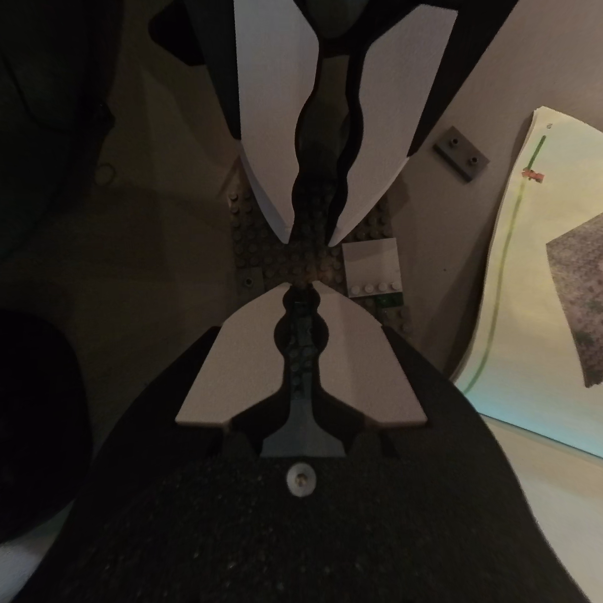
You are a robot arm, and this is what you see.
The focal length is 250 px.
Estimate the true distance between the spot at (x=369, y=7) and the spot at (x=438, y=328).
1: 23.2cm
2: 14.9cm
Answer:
2
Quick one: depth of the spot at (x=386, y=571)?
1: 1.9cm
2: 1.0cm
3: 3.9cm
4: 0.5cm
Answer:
3
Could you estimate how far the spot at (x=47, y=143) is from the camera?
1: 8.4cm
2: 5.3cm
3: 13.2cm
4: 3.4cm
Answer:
3
